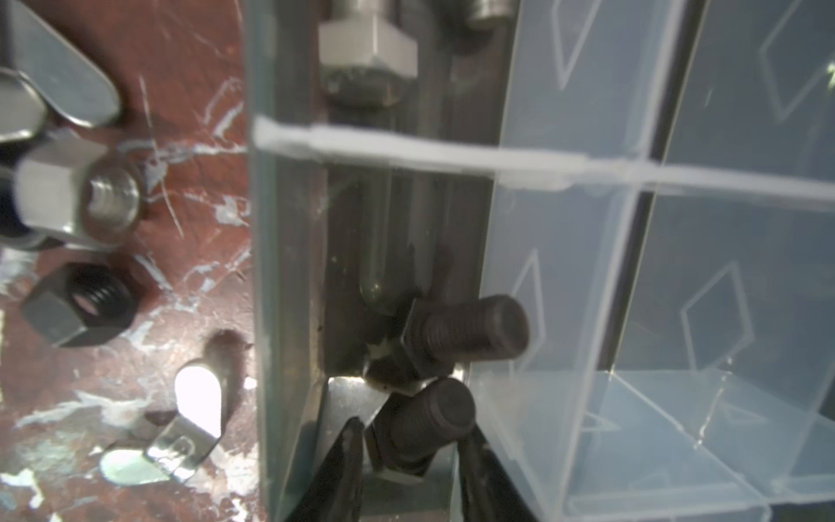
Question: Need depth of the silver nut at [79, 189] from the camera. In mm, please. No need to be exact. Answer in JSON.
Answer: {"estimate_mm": 71}

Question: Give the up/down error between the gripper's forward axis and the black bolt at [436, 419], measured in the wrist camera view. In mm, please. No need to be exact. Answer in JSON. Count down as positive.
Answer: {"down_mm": -20}

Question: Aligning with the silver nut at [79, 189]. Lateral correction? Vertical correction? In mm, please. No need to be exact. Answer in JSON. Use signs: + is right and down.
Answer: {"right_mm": -81, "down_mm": -71}

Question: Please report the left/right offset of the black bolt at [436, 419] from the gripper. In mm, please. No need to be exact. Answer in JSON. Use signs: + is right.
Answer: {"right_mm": 6}

